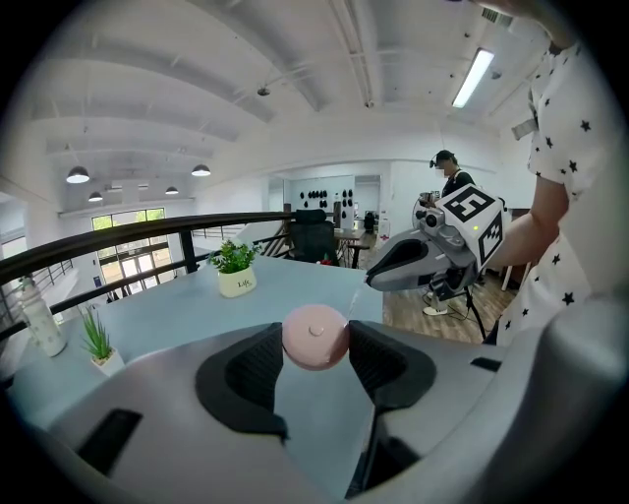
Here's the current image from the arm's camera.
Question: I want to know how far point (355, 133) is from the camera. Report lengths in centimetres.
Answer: approximately 273.9 centimetres

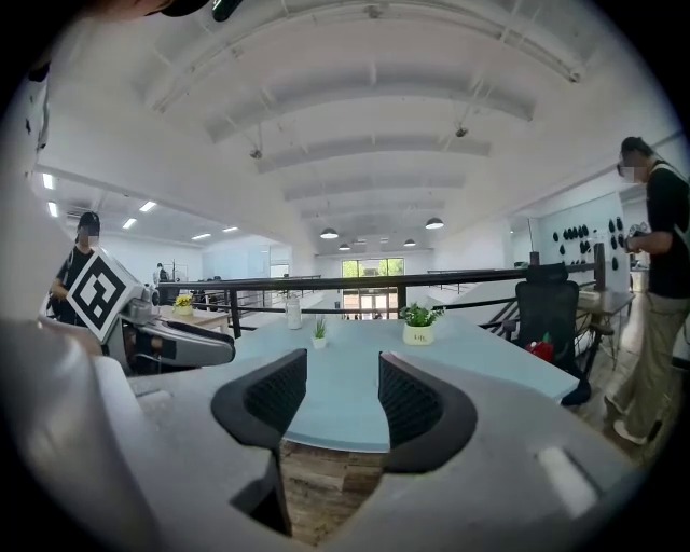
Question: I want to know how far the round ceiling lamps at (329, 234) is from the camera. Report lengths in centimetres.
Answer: approximately 473.5 centimetres

